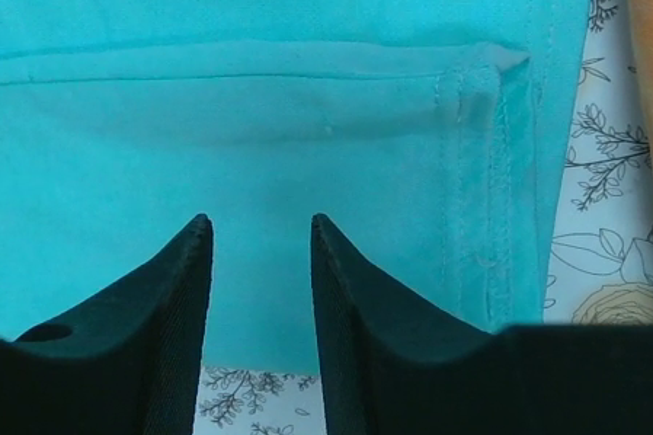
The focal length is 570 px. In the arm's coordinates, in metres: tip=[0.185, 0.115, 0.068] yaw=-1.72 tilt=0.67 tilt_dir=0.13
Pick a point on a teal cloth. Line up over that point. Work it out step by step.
Teal cloth: at (95, 24)
Where the gripper would land: (296, 171)
Gap right in the picture ≈ -0.073 m
Gap up in the picture ≈ 0.052 m
Picture right, in the arm's axes = (cos(yaw), sin(yaw)) = (cos(-1.72), sin(-1.72)) = (-0.149, -0.989)
Picture up, in the arm's axes = (-sin(yaw), cos(yaw)) = (0.989, -0.149)
Move = gap right · picture right + gap up · picture up = -0.073 · (-0.149, -0.989) + 0.052 · (0.989, -0.149) = (0.062, 0.064) m
New position = tip + move = (0.185, 0.115) + (0.062, 0.064) = (0.247, 0.179) m
Distance to move = √(0.062² + 0.064²) = 0.089 m
Lined up to begin with (within 0.02 m)? 0.089 ≥ 0.02, so no
